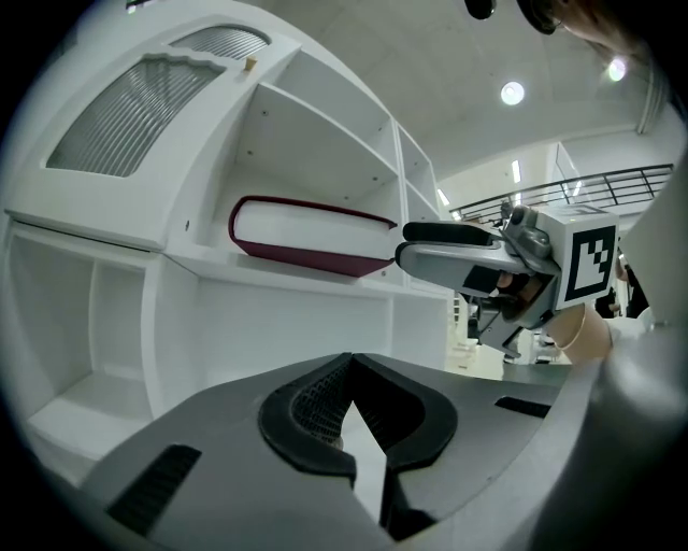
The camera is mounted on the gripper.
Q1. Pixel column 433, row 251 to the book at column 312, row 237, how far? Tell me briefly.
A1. It's about 10.0 cm.

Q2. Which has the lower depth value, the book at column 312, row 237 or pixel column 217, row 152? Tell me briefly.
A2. The book at column 312, row 237, I think.

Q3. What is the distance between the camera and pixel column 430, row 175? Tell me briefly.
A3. That's 62.7 cm.

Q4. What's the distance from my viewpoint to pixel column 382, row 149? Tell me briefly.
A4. Looks like 46.2 cm.

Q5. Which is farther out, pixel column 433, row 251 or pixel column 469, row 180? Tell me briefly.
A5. That would be pixel column 469, row 180.

